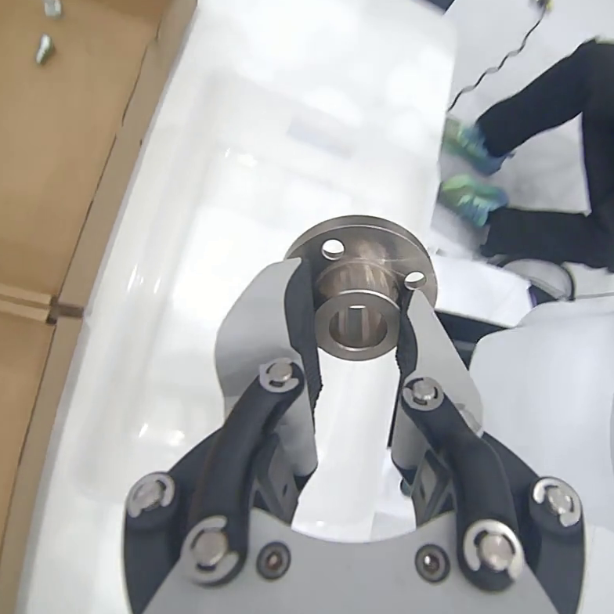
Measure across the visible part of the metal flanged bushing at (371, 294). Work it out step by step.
Physical size ≈ 4.8 cm
Endpoints: (344, 217), (390, 348)
Size in pixels = √((390 - 344)² + (348 - 217)²) = 139 px
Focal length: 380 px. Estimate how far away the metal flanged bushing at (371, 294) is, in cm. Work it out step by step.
Distance = focal length × physical size / size in pixels = 380 × 4.8 / 139 = 13.1 cm
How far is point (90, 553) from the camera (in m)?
0.286
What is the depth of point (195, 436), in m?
0.322
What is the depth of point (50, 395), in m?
0.258
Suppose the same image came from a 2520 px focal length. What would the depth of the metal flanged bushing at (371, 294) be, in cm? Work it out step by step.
Distance = focal length × physical size / size in pixels = 2520 × 4.8 / 139 = 87.0 cm
